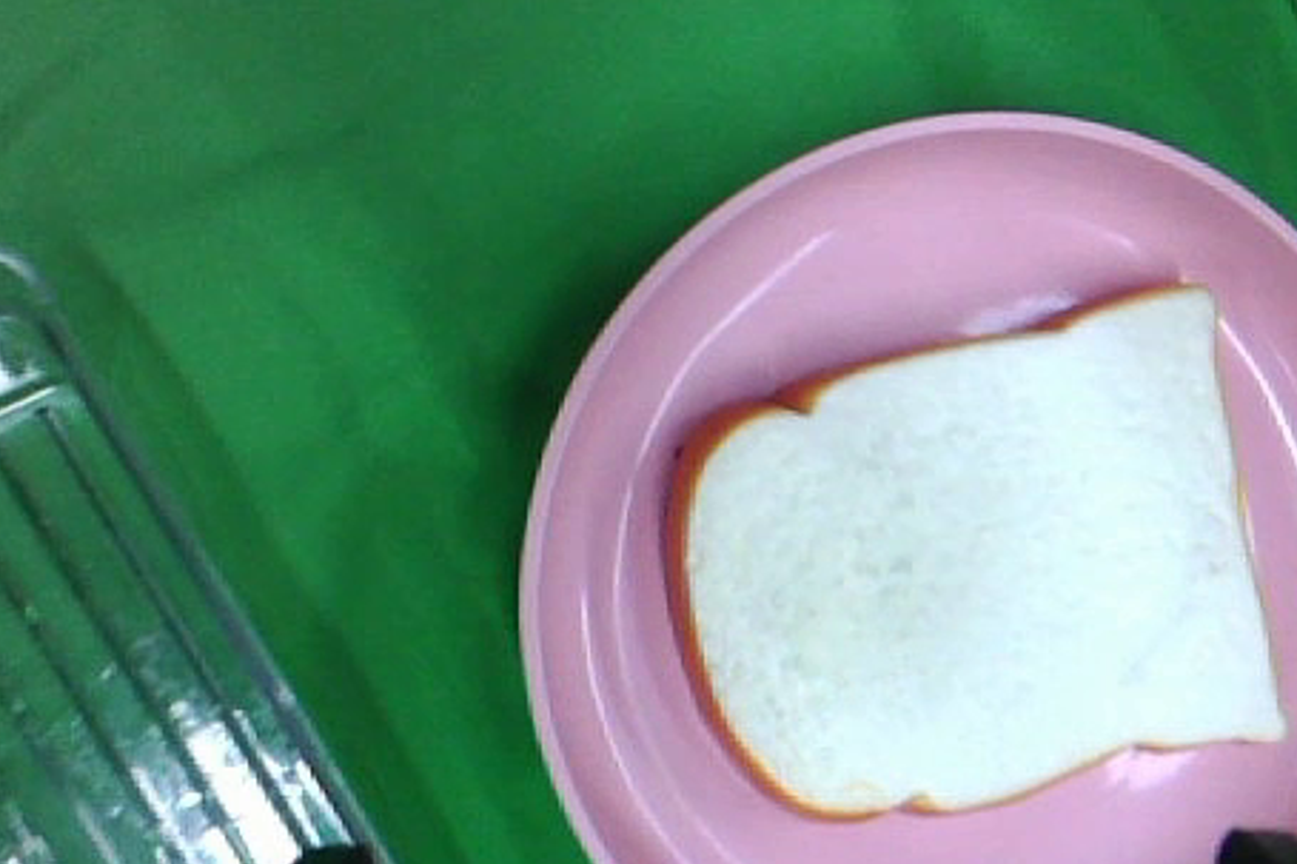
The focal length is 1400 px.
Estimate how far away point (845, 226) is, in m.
0.301
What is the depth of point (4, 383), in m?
0.272
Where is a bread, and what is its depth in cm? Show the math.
Location: (959, 560)
Edges: (681, 636), (1237, 510)
Span in pixels = √((1237 - 681)² + (636 - 510)²) = 570 px
True span ≈ 12.9 cm
Distance from the camera = focal length × true span / span in pixels = 1400 × 12.9 / 570 = 31.7 cm
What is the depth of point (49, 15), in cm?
27.7
